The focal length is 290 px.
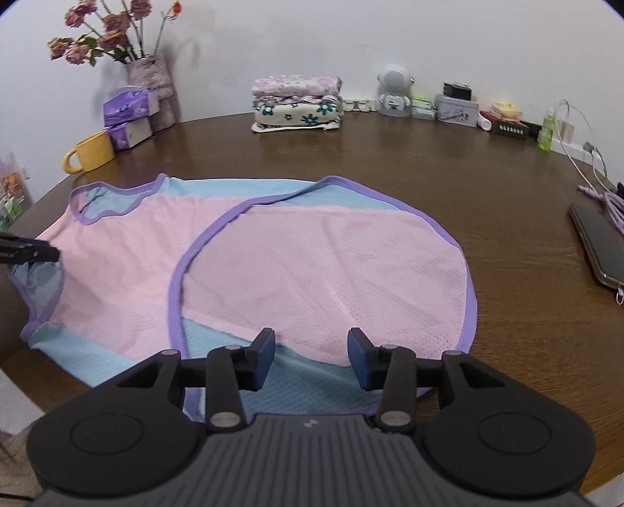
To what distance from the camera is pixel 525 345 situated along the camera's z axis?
15.7 centimetres

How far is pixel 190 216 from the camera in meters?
0.295

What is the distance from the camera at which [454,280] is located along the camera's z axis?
20.2cm

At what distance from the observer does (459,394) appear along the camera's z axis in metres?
0.061

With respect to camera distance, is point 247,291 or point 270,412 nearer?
point 270,412

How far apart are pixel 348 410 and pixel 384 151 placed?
15.36 inches

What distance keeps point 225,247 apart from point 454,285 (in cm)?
19.5

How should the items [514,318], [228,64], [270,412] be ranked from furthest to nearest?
[228,64]
[514,318]
[270,412]

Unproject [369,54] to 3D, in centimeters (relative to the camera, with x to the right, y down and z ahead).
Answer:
(14.6, -52.6, 58.5)

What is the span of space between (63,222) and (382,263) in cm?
45.6

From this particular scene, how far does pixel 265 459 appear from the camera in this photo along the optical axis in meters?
0.044

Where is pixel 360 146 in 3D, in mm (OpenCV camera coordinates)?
(79, -189, 441)

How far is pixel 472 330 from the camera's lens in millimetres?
170

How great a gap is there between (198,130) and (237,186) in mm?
415

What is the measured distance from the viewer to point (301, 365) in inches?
6.49

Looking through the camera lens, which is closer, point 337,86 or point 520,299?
point 520,299

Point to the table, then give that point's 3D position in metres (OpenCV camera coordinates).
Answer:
(506, 187), at (0.269, -0.104, 0.328)

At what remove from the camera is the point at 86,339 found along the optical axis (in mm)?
177
